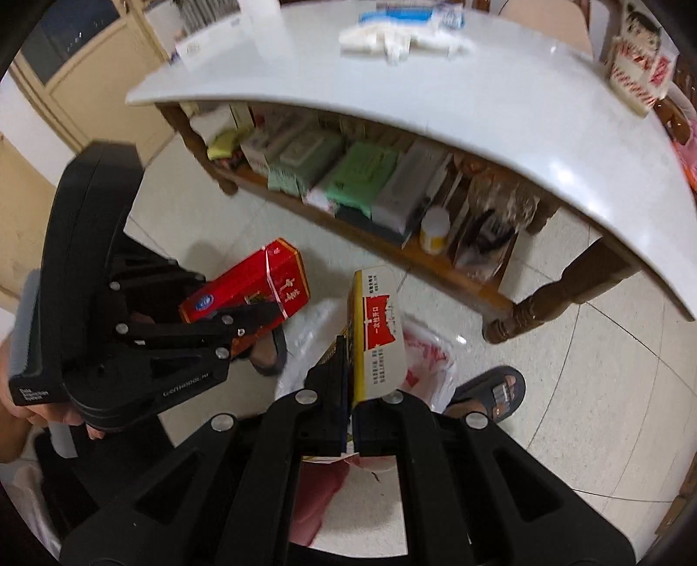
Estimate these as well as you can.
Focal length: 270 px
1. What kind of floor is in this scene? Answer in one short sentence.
The floor is covered in pale tiles.
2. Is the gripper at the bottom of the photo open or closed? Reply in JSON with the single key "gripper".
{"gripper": "closed"}
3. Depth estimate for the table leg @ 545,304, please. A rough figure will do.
The table leg @ 545,304 sits about 312 mm away.
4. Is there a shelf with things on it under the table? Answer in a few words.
Yes, there is.
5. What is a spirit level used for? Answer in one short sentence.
A spirit level is used to check whether a surface is perfectly horizontal or vertical.
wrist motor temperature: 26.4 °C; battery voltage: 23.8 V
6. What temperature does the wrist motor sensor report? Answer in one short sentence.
The wrist motor is at 26.4 °C.
